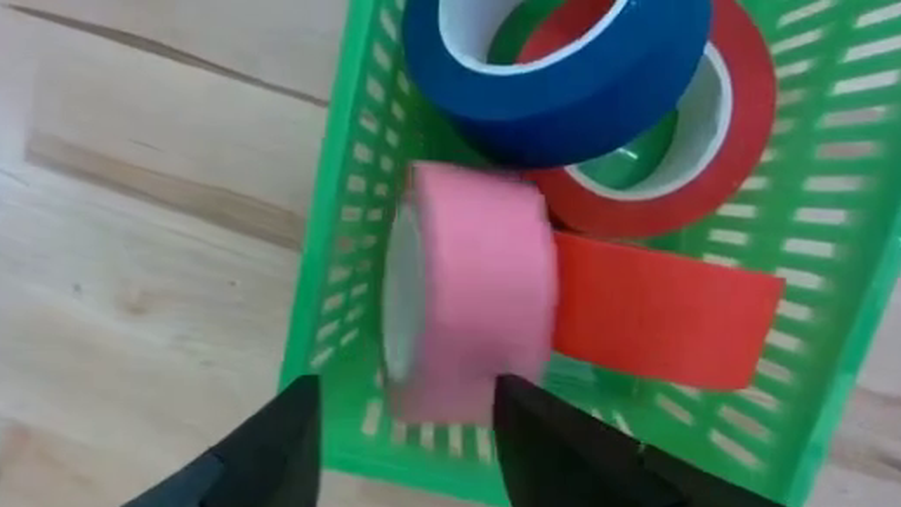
breadth of the red roll seen at (665, 313): 2.5 cm
the pink tape roll seen at (466, 313) distance to camera: 11.2 cm
object length the red roll seen at (665, 313): 4.1 cm
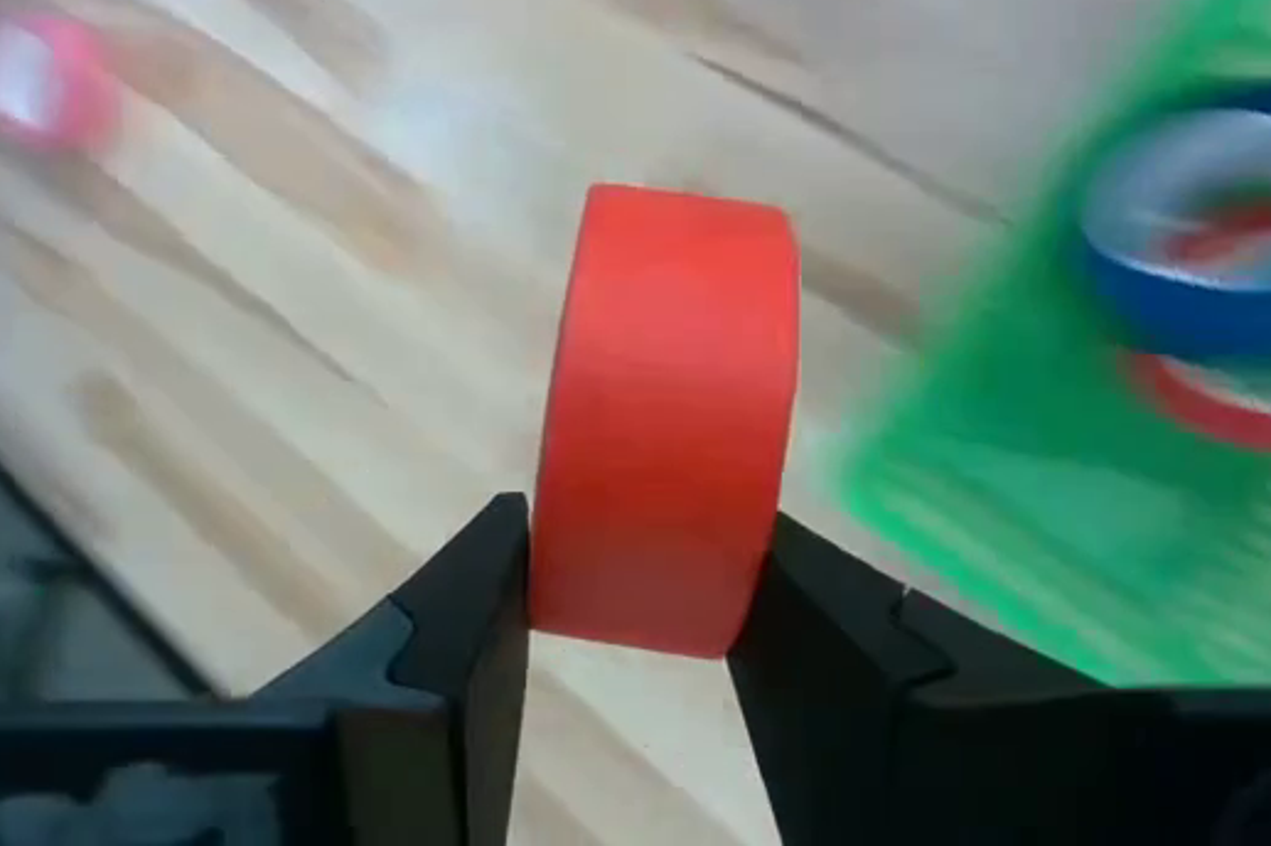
breadth of the red tape roll seen at (667, 382): 2.4 cm
the red tape roll seen at (667, 382) distance to camera: 8.2 cm
object length the red tape roll seen at (667, 382): 5.3 cm
